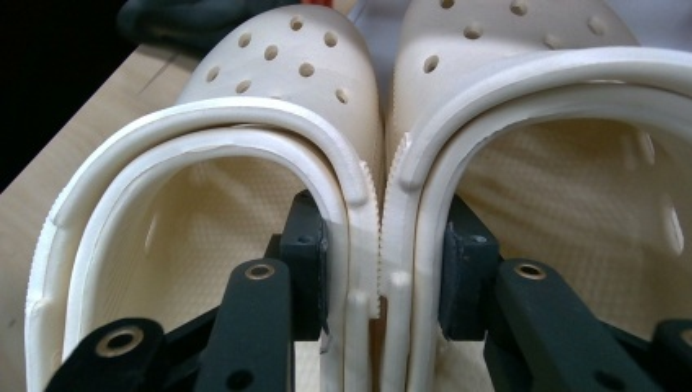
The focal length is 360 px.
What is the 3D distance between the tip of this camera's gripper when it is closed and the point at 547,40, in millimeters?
86

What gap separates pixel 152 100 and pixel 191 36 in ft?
0.265

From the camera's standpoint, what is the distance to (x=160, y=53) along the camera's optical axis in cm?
39.2

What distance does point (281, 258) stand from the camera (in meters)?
0.077

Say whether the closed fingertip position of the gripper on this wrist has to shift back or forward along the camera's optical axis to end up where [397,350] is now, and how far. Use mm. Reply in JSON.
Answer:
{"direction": "back", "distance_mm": 21}

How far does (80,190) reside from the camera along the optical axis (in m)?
0.092

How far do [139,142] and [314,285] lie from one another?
0.057 meters

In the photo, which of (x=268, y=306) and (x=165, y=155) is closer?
(x=268, y=306)

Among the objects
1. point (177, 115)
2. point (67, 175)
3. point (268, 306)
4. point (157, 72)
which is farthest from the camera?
point (157, 72)

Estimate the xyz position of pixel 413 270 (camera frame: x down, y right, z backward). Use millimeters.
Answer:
(19, 17, -90)

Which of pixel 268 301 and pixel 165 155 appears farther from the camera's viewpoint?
pixel 165 155

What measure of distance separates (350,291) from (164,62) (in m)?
0.388

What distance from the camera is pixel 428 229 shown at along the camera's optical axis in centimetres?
8.9

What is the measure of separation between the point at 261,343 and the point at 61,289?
83 millimetres

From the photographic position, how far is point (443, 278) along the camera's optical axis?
8.7 cm

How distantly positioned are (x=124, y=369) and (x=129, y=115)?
369 mm

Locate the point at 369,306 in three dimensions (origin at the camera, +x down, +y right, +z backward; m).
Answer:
(0.028, 0.006, -0.091)

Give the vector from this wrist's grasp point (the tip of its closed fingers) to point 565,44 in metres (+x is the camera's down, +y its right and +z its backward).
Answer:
(-0.058, 0.066, -0.007)

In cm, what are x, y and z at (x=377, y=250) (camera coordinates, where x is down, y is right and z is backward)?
(1.4, 0.8, -9.1)

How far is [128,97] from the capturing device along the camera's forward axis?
370 mm

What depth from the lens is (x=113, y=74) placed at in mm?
403

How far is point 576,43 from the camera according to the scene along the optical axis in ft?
0.393

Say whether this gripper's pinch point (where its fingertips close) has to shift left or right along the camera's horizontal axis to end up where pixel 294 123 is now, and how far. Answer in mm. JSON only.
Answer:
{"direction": "left", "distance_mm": 21}

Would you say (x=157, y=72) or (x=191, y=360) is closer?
(x=191, y=360)

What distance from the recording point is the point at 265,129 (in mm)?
87

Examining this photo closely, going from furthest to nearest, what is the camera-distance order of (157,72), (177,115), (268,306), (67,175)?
(157,72), (67,175), (177,115), (268,306)

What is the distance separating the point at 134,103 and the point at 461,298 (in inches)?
15.34
